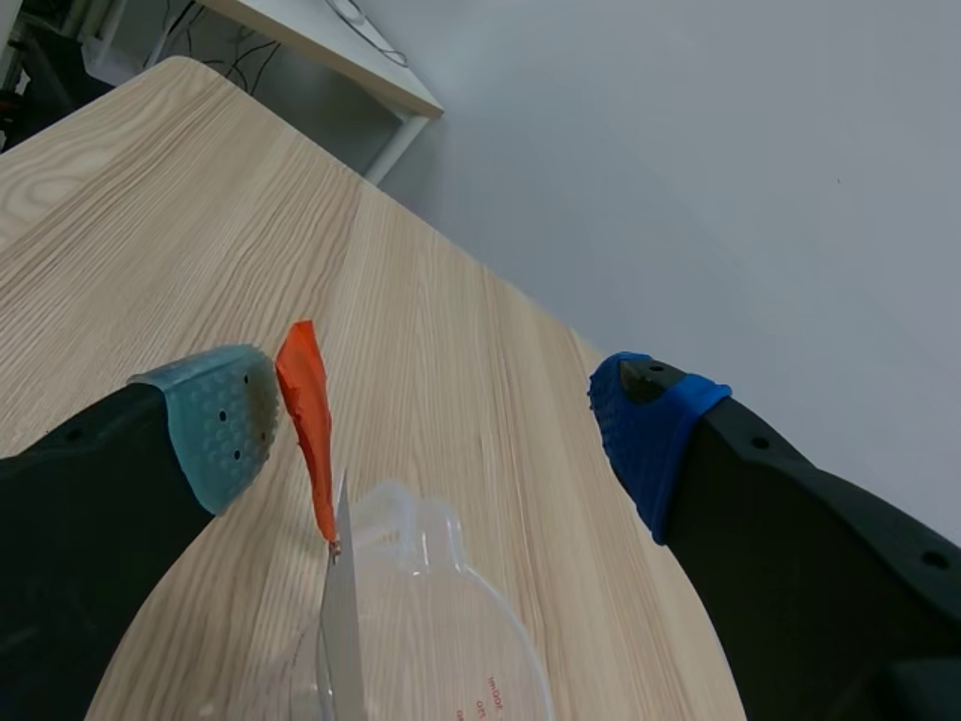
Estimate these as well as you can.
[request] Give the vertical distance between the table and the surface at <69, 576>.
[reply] 157 millimeters
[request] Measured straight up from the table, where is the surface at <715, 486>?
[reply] 209 millimeters
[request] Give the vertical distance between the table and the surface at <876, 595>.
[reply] 223 millimeters
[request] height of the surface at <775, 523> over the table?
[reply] 216 millimeters
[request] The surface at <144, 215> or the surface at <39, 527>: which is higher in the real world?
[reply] The surface at <39, 527>
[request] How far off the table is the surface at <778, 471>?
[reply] 221 millimeters
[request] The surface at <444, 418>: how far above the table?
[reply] 0 millimeters
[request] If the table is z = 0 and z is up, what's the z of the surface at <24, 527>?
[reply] 164 millimeters
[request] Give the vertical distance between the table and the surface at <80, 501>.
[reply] 162 millimeters
